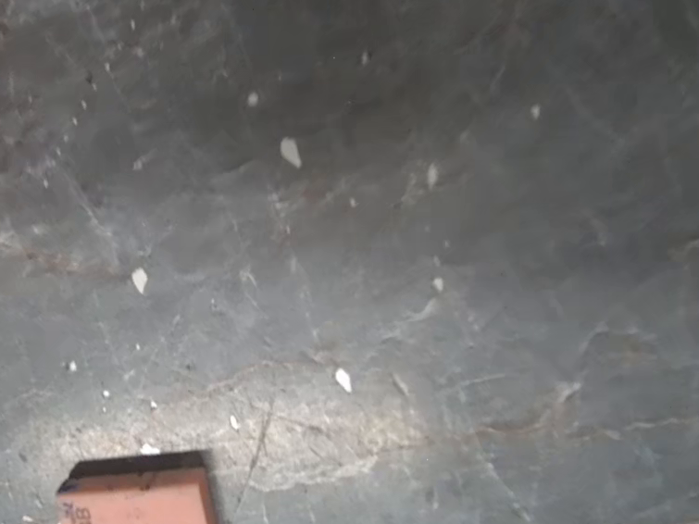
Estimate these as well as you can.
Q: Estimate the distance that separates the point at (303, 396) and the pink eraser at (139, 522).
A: 5.8 centimetres
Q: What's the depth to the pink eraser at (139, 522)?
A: 16.7 centimetres
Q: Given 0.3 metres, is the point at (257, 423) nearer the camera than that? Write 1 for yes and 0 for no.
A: 1
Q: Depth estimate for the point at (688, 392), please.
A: 17.0 centimetres
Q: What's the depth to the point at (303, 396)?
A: 16.9 centimetres
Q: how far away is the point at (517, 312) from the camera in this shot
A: 16.5 centimetres
